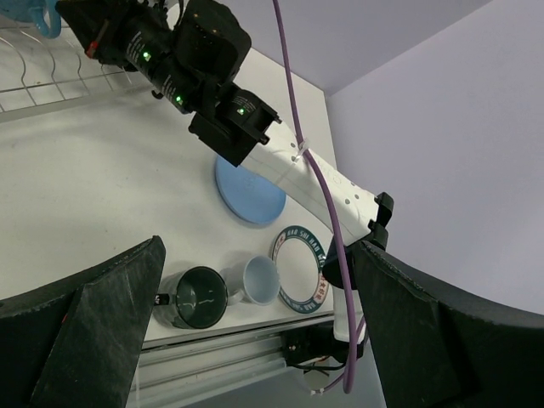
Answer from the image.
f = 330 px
Operator: Report the distance the dark mug near column 191, row 299 lies ahead of the fingertips along the gripper's heading. (Unit: cm)
Robot: 14.2cm
Operator: Which way, and how far, should the hand shift sideways to be centered on the dark mug near column 191, row 299 in cm?
Robot: 12.4cm left
